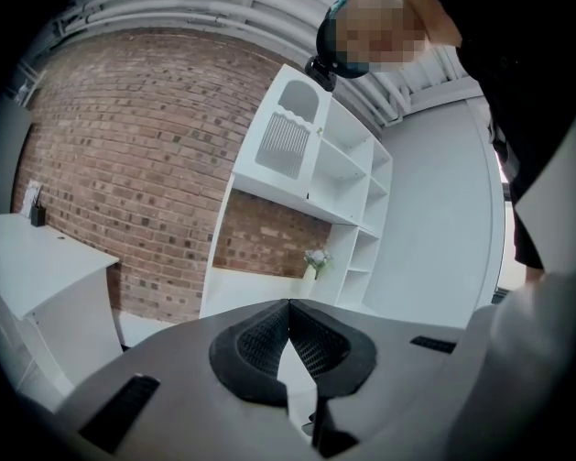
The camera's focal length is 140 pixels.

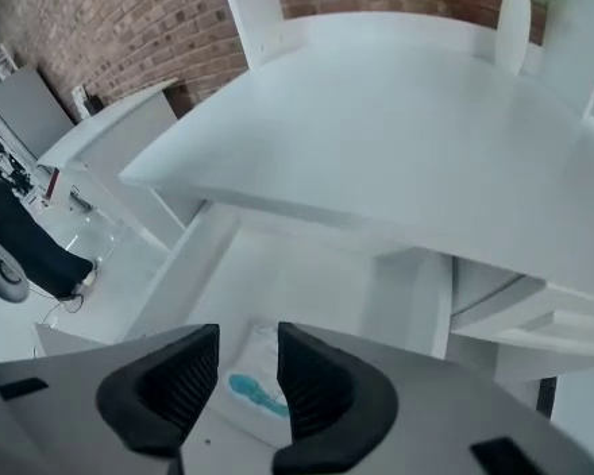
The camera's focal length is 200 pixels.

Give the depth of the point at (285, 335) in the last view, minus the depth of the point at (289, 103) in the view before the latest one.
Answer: -14.4 in
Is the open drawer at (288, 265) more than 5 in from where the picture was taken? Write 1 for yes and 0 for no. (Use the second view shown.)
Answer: 1
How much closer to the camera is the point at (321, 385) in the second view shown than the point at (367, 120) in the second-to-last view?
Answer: 43.2 in
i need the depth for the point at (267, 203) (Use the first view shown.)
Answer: 31.4 in
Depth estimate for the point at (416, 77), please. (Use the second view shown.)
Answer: 9.5 in
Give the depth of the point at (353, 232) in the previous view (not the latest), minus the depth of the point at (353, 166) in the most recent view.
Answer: 24.7 in
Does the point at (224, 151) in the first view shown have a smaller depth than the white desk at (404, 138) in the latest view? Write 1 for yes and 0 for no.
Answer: 0
